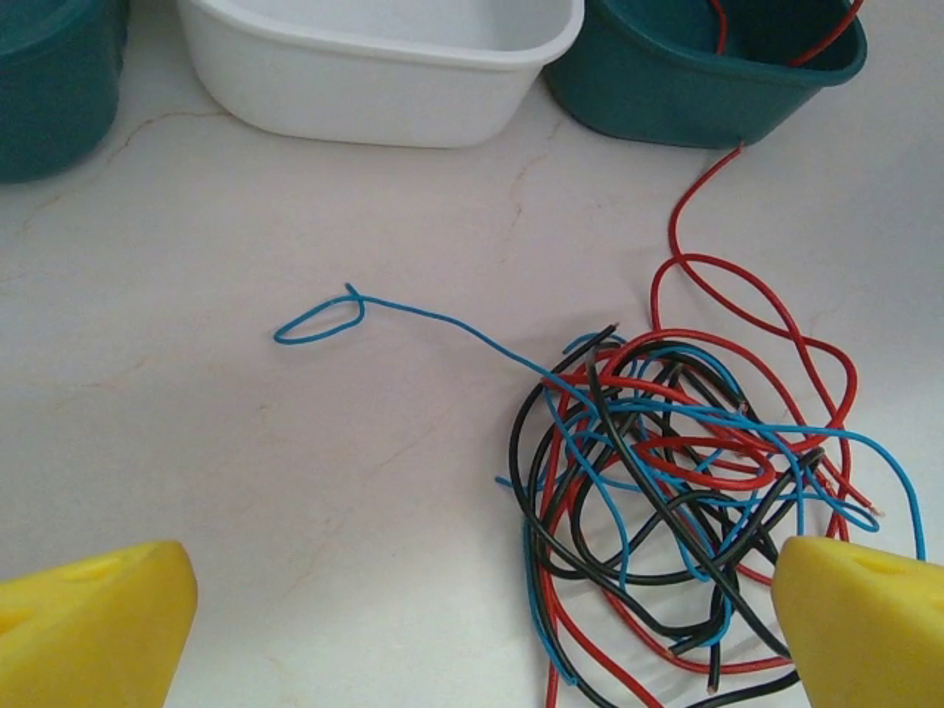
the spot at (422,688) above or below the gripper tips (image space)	Below.
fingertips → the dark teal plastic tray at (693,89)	249 mm.
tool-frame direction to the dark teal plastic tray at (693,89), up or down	Up.
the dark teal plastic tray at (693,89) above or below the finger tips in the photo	Above.
